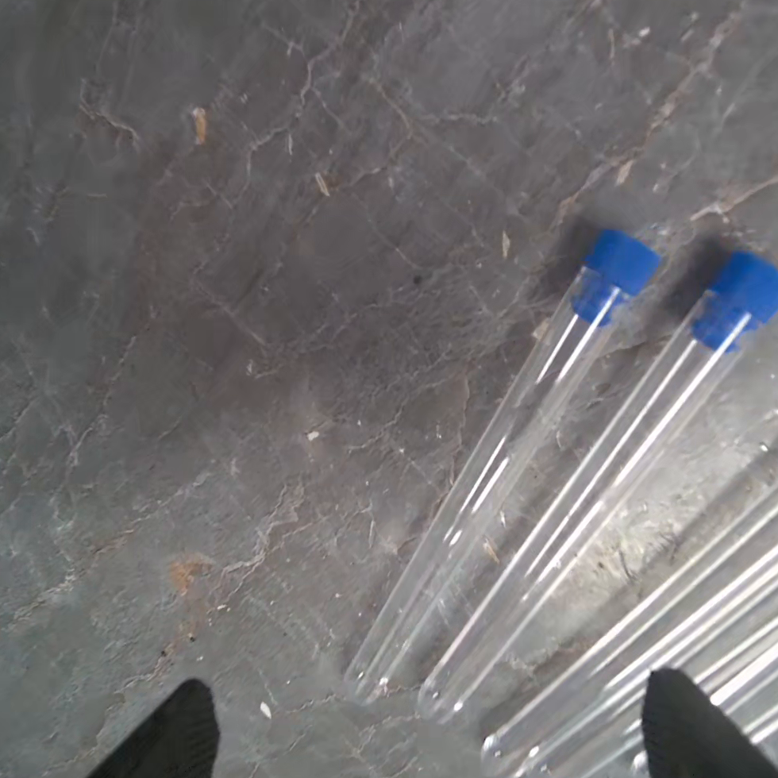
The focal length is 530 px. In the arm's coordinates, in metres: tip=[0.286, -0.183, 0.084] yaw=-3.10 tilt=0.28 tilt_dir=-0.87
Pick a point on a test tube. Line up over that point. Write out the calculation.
Test tube: at (620, 265)
Going straight down, the gripper lands at: (465, 523)
Error right in the image ≈ 0.039 m
Error up in the image ≈ 0.072 m
Image right, in the arm's axes = (cos(yaw), sin(yaw)) = (cos(-3.10), sin(-3.10)) = (-0.999, -0.042)
Image up, in the arm's axes = (-sin(yaw), cos(yaw)) = (0.042, -0.999)
Move = error right × image right + error up × image up = 0.039 × (-0.999, -0.042) + 0.072 × (0.042, -0.999) = (-0.036, -0.074) m
New position = tip + move = (0.286, -0.183) + (-0.036, -0.074) = (0.250, -0.257) m
Length of the move = √((-0.036)² + (-0.074)²) = 0.082 m
Lined up already (within 0.02 m)? 0.082 ≥ 0.02, so no
